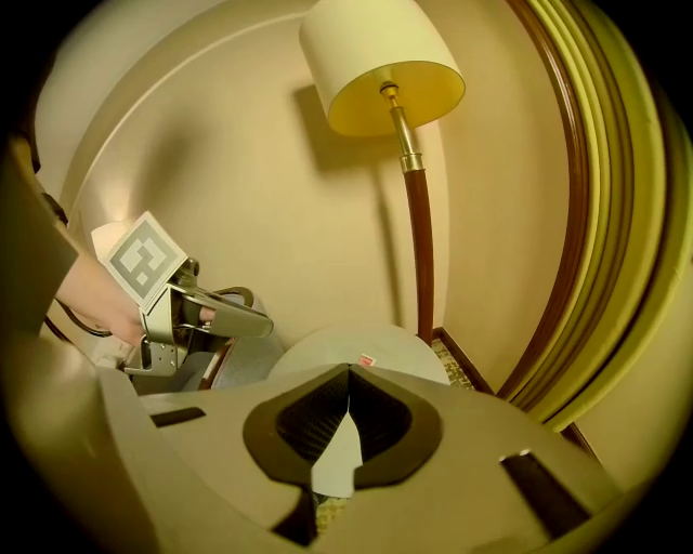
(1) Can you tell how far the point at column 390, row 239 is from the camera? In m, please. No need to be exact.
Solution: 0.77
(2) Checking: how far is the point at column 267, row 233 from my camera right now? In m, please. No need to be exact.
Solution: 0.70
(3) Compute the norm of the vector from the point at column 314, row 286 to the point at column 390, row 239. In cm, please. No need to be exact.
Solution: 45
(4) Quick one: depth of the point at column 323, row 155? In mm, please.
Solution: 586
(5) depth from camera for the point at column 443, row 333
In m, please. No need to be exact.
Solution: 1.01
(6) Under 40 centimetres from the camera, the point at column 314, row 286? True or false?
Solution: false
